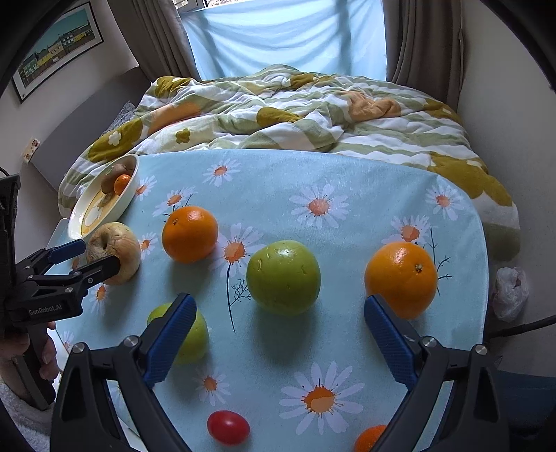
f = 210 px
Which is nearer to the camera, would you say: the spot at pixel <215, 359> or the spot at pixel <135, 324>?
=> spot at pixel <215, 359>
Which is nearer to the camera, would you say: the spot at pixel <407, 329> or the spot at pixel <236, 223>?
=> spot at pixel <407, 329>
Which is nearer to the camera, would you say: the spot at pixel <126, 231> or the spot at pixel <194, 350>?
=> spot at pixel <194, 350>
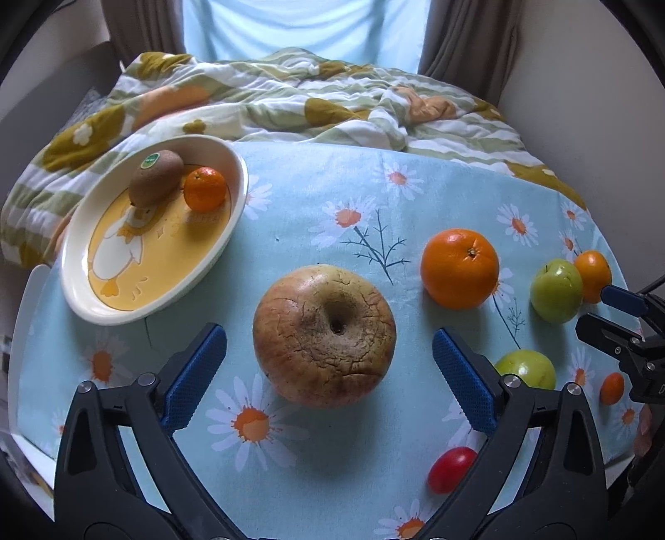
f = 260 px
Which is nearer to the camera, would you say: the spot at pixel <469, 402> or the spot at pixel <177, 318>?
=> spot at pixel <469, 402>
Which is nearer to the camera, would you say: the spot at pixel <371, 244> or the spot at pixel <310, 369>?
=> spot at pixel <310, 369>
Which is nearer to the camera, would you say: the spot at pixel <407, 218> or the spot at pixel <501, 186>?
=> spot at pixel <407, 218>
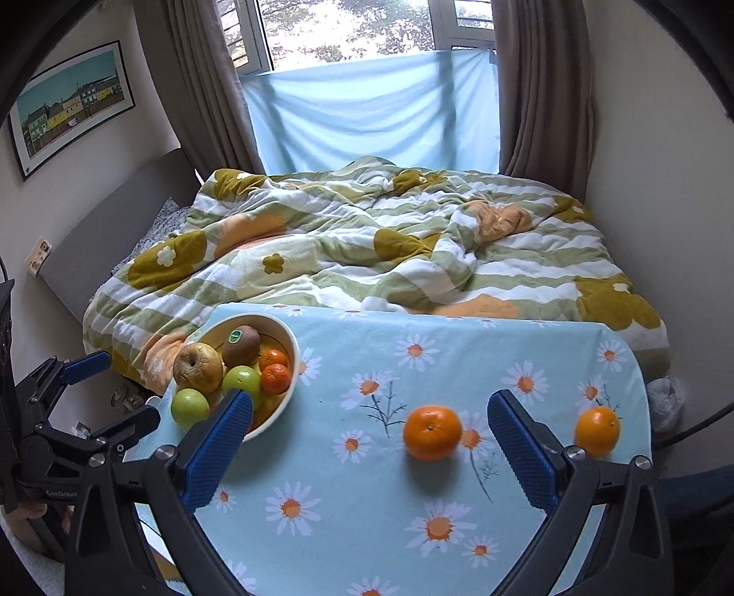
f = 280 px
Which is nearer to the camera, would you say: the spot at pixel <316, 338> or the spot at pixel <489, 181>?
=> spot at pixel <316, 338>
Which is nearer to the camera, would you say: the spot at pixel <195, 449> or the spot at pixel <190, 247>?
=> spot at pixel <195, 449>
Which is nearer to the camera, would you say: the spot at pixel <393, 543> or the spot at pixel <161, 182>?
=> spot at pixel <393, 543>
